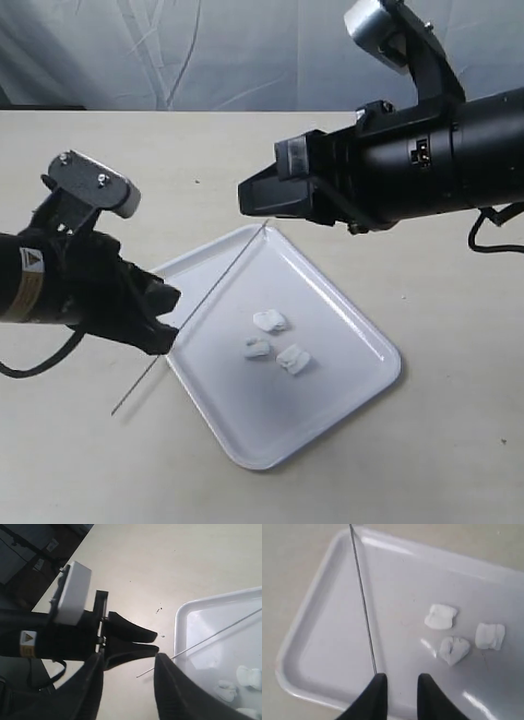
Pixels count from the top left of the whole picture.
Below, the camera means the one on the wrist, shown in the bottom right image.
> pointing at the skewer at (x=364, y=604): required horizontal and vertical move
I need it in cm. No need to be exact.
Move 4 centimeters left and 1 centimeter up.
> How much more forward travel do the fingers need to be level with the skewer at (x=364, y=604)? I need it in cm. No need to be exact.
Something like 14 centimeters.
